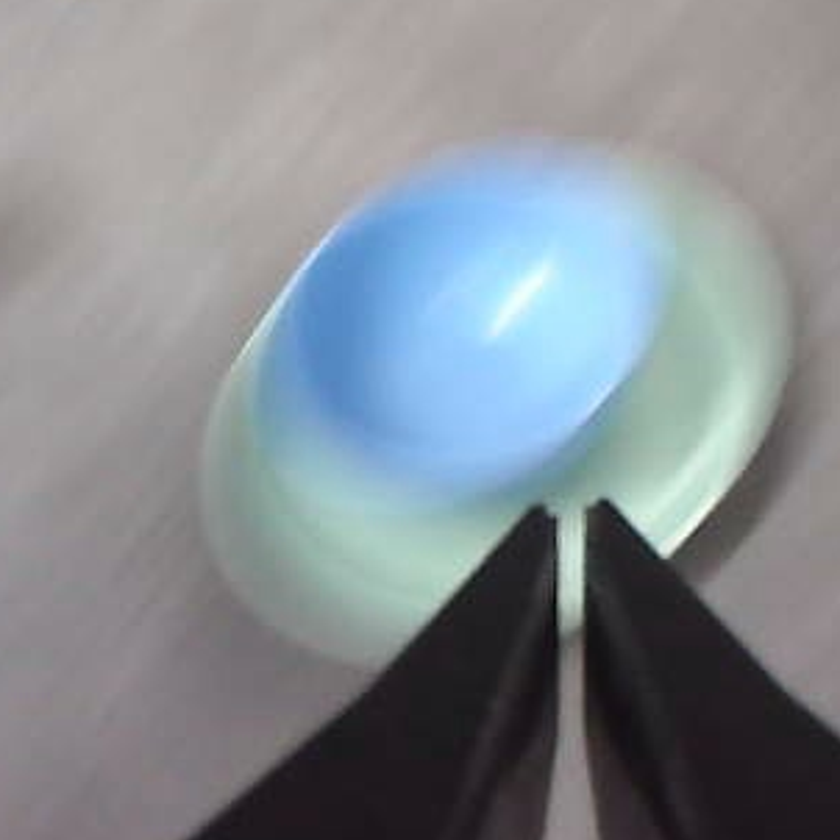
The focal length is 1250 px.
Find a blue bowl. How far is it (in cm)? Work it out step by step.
Location: (465, 324)
Endpoints: (353, 211), (598, 408)
Span in the image = √((598 - 353)² + (408 - 211)²) = 314 px
Physical span ≈ 11.9 cm
Distance = focal length × physical span / span in the image = 1250 × 11.9 / 314 = 47.4 cm
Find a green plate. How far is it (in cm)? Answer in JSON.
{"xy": [340, 566], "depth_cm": 43.8}
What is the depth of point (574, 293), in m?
0.484
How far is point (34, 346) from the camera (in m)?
0.529
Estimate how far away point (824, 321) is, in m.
0.484
